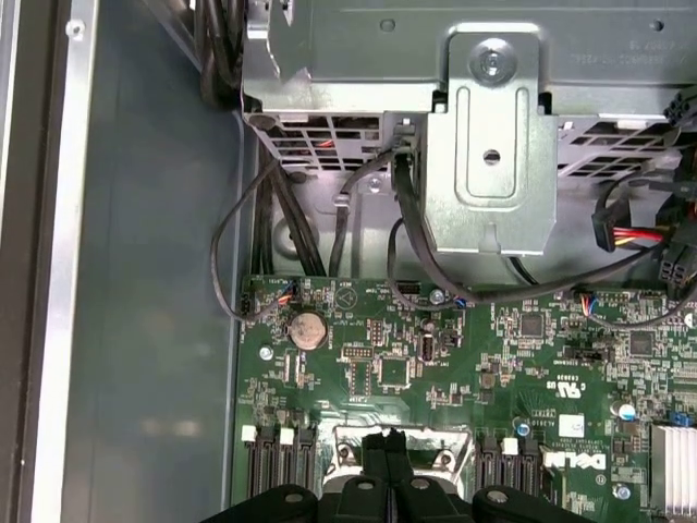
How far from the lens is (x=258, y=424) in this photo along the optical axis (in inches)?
9.54

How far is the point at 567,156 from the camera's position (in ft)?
0.686

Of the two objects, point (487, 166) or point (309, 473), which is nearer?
point (487, 166)

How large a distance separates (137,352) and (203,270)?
0.061 meters

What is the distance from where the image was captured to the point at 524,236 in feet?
0.517

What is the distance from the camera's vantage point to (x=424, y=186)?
16.3 cm

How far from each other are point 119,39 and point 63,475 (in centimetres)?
12.1

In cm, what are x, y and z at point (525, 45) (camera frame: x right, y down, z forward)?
(6.7, -8.4, 16.1)

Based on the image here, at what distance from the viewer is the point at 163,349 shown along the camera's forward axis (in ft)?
0.546

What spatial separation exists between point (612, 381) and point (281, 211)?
210mm

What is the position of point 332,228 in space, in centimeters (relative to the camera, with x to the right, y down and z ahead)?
(-0.9, -2.4, 26.3)

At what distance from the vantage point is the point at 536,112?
0.159 m

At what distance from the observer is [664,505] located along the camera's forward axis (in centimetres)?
21.7

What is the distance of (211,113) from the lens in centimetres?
20.2

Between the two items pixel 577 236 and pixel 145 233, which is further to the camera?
pixel 577 236

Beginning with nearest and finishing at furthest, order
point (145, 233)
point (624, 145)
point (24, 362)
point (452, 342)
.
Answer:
point (24, 362), point (145, 233), point (624, 145), point (452, 342)

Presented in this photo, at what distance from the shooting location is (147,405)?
156 mm

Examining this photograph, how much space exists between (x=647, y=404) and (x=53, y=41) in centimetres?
29.2

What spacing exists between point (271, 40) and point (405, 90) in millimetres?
68

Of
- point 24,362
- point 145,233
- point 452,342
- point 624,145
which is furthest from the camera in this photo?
point 452,342

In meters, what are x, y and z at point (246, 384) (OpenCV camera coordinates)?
(-0.057, 0.066, 0.244)

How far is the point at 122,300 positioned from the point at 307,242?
0.428 ft
